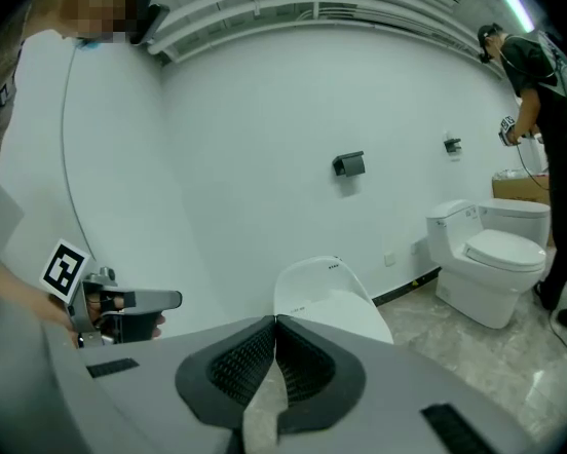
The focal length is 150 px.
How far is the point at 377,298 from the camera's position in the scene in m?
0.991

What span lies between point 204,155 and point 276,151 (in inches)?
19.94

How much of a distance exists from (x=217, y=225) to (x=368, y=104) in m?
1.406

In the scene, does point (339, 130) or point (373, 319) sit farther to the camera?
point (339, 130)

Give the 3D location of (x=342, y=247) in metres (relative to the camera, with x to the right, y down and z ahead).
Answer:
(0.392, 0.130, 0.989)

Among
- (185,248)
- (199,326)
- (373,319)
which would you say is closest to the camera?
(373,319)

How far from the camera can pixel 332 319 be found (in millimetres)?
498

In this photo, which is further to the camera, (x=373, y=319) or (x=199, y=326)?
(x=199, y=326)

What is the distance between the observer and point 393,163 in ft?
3.080

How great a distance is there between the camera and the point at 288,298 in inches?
26.78

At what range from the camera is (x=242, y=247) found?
1.008 meters

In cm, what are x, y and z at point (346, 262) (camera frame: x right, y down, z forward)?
(42.9, 23.7, 99.6)

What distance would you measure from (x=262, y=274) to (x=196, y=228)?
1.868ft

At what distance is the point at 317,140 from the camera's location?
0.946 m

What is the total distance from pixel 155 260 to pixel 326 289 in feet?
2.880

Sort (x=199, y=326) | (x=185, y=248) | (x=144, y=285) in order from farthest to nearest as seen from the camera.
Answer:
(x=185, y=248), (x=199, y=326), (x=144, y=285)

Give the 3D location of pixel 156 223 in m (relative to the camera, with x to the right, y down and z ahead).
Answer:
(-0.716, -0.029, 0.728)

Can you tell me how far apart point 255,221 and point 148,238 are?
0.630 metres

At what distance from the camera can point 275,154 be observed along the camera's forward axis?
0.961 meters

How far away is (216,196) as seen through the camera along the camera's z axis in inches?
38.99

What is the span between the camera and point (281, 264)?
1009mm

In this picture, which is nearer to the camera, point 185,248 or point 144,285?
point 144,285

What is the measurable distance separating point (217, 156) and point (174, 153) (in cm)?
38.1
